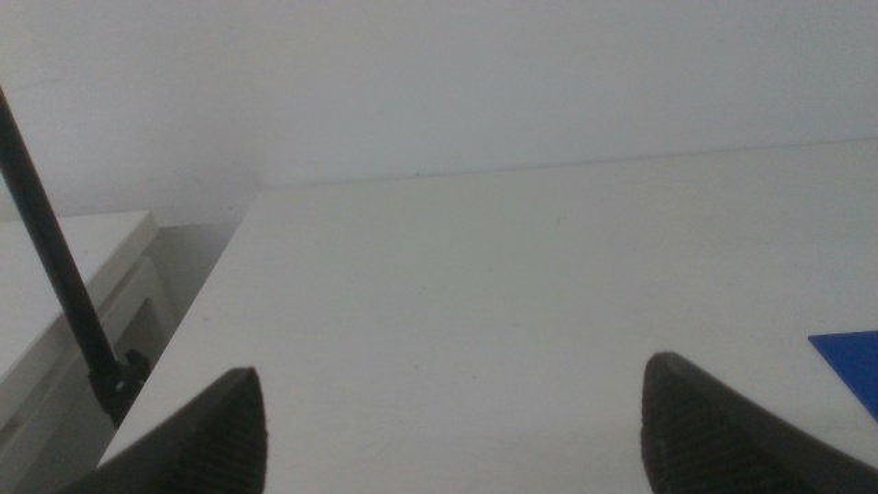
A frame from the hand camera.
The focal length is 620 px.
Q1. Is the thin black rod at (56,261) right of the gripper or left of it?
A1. left

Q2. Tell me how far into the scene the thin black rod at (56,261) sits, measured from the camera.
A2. 16.4 in

